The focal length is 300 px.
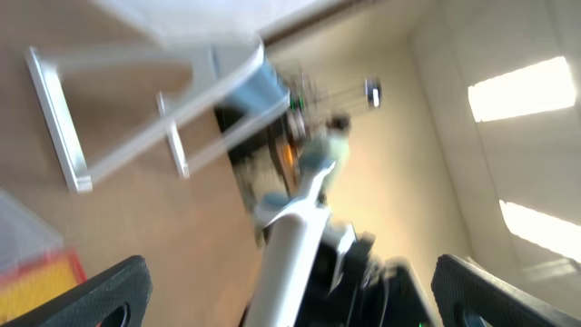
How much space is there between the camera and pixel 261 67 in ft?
1.260

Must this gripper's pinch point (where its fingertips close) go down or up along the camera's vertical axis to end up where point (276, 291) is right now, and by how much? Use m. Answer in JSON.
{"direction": "down", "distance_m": 0.027}

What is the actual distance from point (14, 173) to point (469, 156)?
11.329 ft

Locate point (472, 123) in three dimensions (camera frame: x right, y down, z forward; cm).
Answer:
(183.7, -39.5, 284.7)

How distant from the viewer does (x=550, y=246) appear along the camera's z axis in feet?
7.577

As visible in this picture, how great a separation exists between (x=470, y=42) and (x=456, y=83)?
16.45 inches

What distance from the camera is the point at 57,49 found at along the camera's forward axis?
41.9 centimetres

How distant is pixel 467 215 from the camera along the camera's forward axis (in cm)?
323.6

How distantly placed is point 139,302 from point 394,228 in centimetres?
362.9

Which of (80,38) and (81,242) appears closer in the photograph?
(81,242)

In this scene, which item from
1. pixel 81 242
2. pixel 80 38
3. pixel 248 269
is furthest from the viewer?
pixel 248 269

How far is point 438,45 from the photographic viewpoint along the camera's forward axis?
3047 millimetres

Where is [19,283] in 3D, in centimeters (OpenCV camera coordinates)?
(-20.6, 9.3, 22.7)

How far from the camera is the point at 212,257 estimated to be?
68.2cm

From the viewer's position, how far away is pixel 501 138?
254.6cm

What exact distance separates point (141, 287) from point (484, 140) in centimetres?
329.3

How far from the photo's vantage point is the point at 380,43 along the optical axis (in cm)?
339.2

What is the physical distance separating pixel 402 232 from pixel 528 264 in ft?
3.740

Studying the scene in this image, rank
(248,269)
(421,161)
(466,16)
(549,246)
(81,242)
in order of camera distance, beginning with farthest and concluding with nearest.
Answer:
(421,161) → (466,16) → (549,246) → (248,269) → (81,242)

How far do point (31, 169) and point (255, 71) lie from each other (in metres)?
0.280

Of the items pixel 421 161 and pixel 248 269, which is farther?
pixel 421 161

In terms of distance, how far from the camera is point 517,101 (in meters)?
2.290

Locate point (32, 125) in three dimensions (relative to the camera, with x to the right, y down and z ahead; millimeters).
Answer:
(-297, -46, 344)

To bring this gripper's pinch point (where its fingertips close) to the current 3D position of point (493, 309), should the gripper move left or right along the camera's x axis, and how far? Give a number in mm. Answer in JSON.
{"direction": "right", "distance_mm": 46}

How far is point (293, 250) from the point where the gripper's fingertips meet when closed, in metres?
0.054

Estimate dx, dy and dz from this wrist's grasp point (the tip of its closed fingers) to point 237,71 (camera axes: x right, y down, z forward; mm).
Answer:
(-53, -140, 234)

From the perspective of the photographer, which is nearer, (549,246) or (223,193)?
(223,193)
